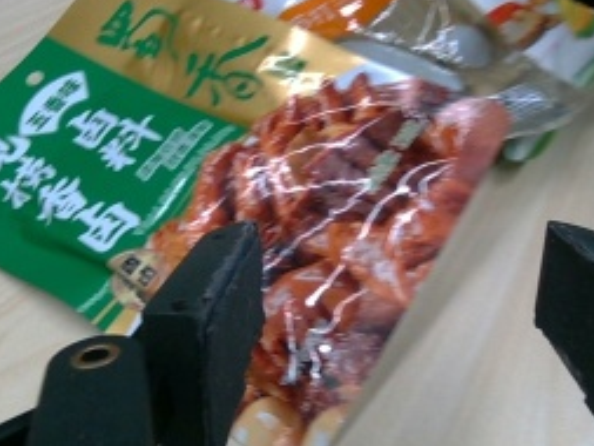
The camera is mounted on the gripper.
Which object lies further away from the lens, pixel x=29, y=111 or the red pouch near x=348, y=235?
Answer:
pixel x=29, y=111
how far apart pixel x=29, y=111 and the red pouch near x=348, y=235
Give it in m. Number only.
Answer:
0.171
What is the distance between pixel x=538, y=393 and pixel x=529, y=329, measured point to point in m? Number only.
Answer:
0.026
